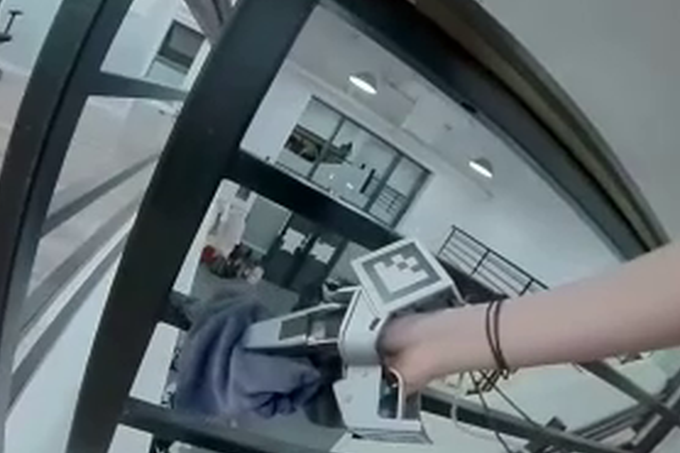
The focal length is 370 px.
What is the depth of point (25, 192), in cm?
31.0
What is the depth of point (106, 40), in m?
0.297
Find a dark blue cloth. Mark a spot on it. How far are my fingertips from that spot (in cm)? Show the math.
Where the fingertips would meet: at (331, 443), depth ≈ 11.0 cm
Dark blue cloth: at (226, 378), depth ≈ 36.3 cm
Forward = object depth − fingertip depth = 36.3 − 11.0 = 25.3 cm
Right of the fingertips ≈ -8.9 cm
Down from the fingertips ≈ 5.4 cm
Distance = √(forward² + right² + down²) = √(25.3² + (-8.9)² + 5.4²) = 27.4 cm
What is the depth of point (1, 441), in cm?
48.4
